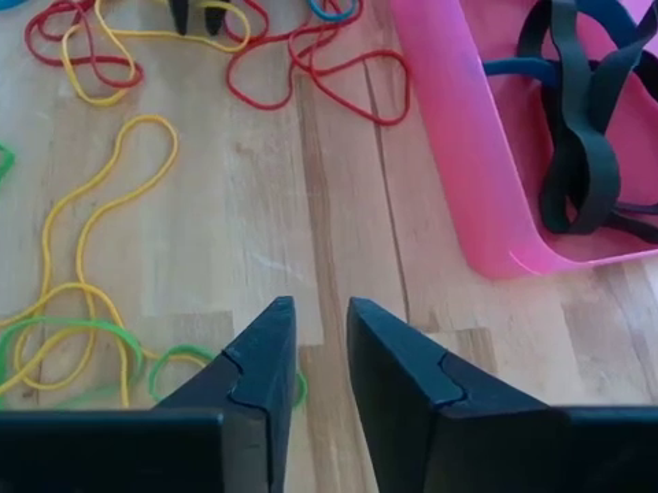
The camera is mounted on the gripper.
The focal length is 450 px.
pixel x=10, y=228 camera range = 20.4 cm
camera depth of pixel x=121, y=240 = 21.4 cm
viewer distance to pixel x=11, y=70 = 22.7 cm
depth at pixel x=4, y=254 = 20.1 cm
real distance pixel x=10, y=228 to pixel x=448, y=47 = 23.5 cm
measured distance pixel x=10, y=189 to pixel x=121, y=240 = 6.2 cm
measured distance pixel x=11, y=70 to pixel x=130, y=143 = 7.9 cm
